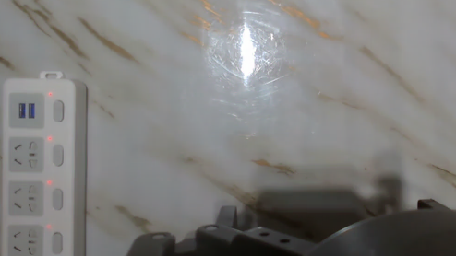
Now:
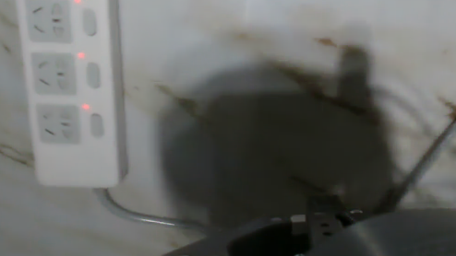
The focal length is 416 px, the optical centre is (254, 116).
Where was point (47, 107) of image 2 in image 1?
[17, 227]
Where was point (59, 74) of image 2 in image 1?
[30, 198]
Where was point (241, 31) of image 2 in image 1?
[188, 157]
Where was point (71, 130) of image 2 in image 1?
[36, 247]
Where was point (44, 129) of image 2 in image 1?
[13, 247]
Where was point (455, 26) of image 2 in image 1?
[371, 147]
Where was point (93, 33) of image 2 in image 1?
[60, 164]
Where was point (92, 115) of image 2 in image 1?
[54, 234]
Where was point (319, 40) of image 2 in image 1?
[255, 162]
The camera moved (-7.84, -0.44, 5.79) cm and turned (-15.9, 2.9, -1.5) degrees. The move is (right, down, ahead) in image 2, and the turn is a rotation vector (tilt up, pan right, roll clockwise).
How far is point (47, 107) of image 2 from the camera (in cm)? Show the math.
In image 1: (17, 227)
Lens distortion: small
Corrected for the turn = (17, 227) rotated by (15.9, -2.9, 1.5) degrees = (-5, 104)
Shift in x = -5 - 47 = -52 px
Pixels from centre = -5 - 254 = -259 px
Depth = (focal length · move right - pixels from centre · move ahead) / shift = (416 · (-7.84) - (-259) · 5.79) / (-52) = (-3261.44 - (-1499.61)) / (-52) = -1761.83 / (-52) = 33.9 cm
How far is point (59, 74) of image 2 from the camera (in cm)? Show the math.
In image 1: (30, 198)
Lens distortion: small
Corrected for the turn = (30, 198) rotated by (15.9, -2.9, 1.5) degrees = (5, 76)
Shift in x = 5 - 59 = -54 px
Pixels from centre = 5 - 254 = -249 px
Depth = (focal length · move right - pixels from centre · move ahead) / shift = (416 · (-7.84) - (-249) · 5.79) / (-54) = (-3261.44 - (-1441.71)) / (-54) = -1819.73 / (-54) = 33.7 cm
